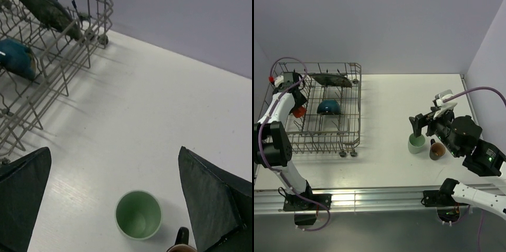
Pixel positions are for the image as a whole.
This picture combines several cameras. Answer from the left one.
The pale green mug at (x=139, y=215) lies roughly 36.0 cm from the fingertips.
